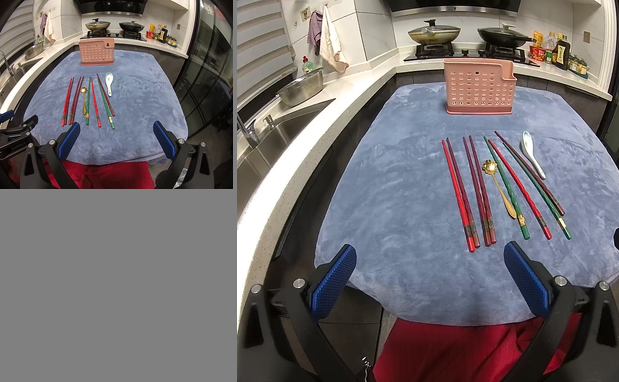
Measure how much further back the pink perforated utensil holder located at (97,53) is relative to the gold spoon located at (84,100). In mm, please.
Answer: Roughly 110 millimeters.
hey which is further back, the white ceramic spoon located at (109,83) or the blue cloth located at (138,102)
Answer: The white ceramic spoon.
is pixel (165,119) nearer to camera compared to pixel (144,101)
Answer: Yes.
